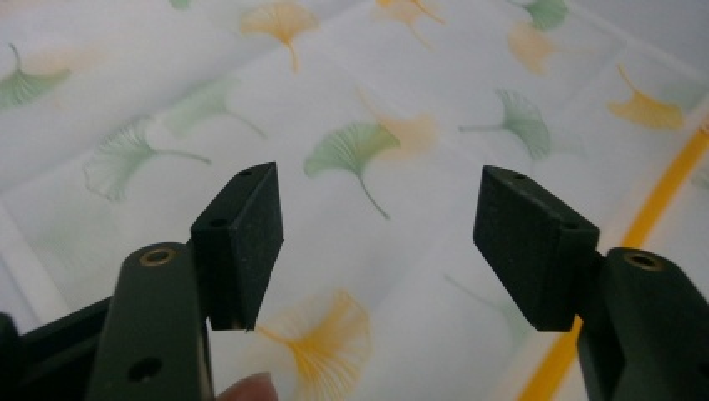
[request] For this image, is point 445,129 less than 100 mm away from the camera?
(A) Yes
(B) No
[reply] (B)
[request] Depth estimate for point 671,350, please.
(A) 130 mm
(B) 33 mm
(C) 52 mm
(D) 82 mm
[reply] (C)
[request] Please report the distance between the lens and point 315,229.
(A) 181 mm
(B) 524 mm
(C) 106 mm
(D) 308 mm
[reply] (A)
